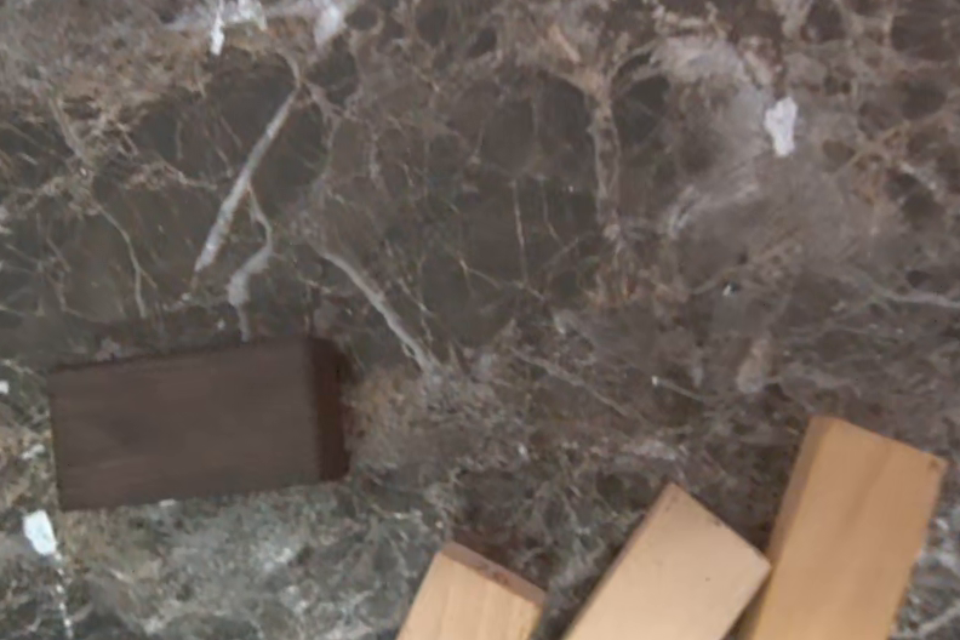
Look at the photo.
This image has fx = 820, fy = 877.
**Question:** length the dark brown rectangular block please
(in centimetres) No need to be exact.
**Answer:** 6cm

